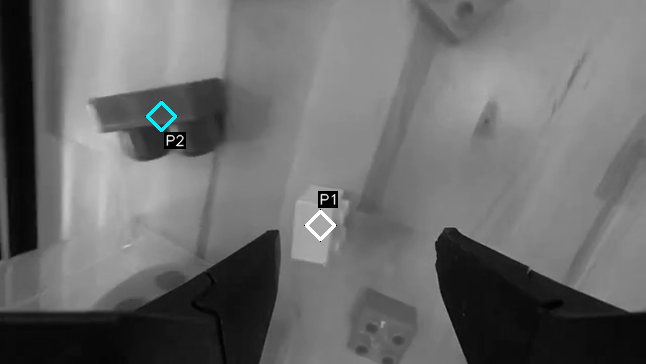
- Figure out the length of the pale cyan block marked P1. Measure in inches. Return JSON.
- {"estimate_in": 1.6}
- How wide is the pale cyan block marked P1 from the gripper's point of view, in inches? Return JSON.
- {"estimate_in": 1.2}
